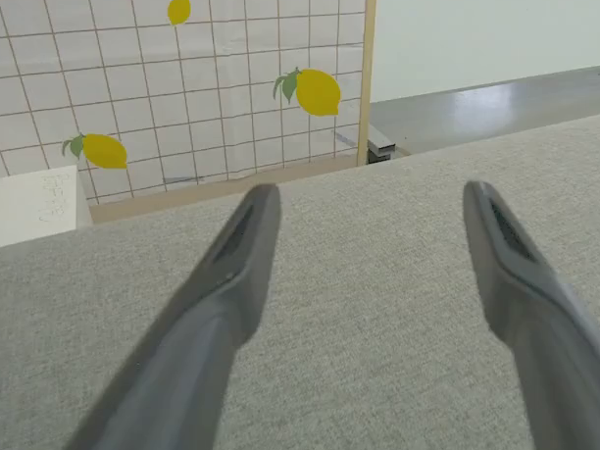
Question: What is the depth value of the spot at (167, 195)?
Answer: 0.800 m, roughly.

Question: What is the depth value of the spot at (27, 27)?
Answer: 0.591 m, roughly.

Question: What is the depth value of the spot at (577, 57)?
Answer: 1.195 m, roughly.

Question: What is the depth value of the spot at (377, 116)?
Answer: 1.104 m, roughly.

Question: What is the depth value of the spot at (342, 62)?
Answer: 0.766 m, roughly.

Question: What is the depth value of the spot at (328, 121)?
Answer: 0.825 m, roughly.

